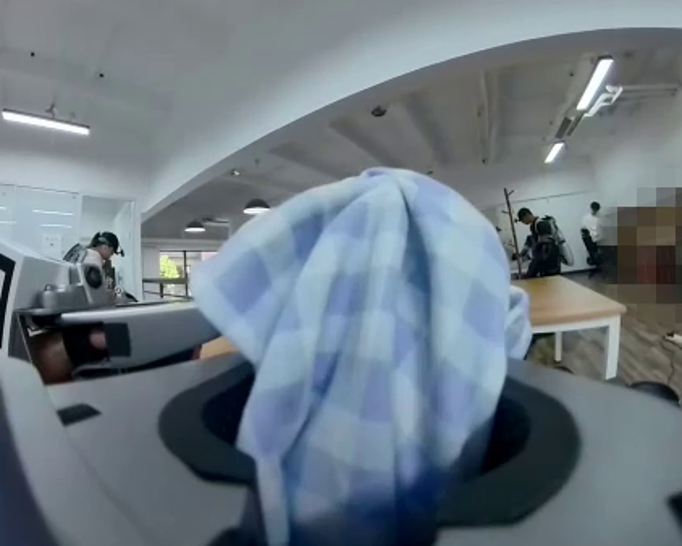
Input: I need to know which is nearer the camera, pixel (273, 138) or pixel (345, 79).
Output: Pixel (345, 79)
Input: I need to know which is nearer the camera, pixel (330, 149) or pixel (498, 126).
Output: Pixel (498, 126)
Input: I need to know which is nearer the camera, pixel (320, 152) or pixel (408, 100).
Output: Pixel (408, 100)
Input: Given 4 m, is pixel (537, 260) nearer the camera than that?
Output: Yes
